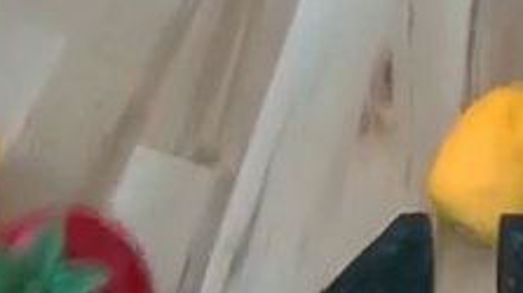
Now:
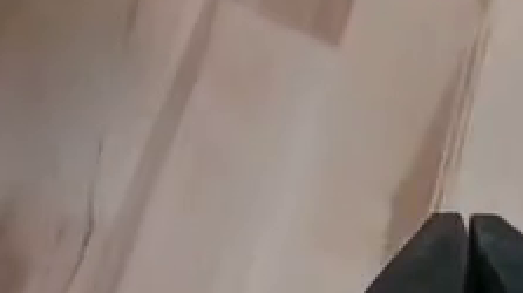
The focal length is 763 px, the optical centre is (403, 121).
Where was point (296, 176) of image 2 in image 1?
out of view
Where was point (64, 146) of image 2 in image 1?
hidden
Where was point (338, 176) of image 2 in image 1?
out of view
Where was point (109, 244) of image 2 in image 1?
out of view
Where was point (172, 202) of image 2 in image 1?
out of view
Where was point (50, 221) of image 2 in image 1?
out of view
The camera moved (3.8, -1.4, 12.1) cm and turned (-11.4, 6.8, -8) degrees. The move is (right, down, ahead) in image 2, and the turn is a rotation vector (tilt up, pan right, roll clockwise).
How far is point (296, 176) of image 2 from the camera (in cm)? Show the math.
Same point in image 1: out of view, so can't triangulate
Estimated depth ≈ 22.3 cm
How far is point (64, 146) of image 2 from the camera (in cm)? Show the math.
Same point in image 1: hidden, so can't triangulate
Estimated depth ≈ 19.6 cm
